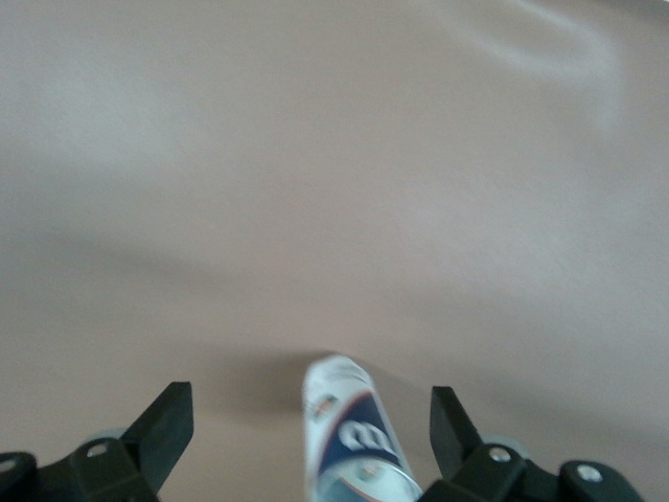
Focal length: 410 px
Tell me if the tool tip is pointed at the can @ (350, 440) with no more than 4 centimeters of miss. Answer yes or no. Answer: no
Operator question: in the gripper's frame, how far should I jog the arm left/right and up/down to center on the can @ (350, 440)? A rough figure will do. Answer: It's 2 centimeters right and 8 centimeters down in the gripper's frame.
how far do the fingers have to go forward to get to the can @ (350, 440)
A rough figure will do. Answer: 12 centimeters or so.
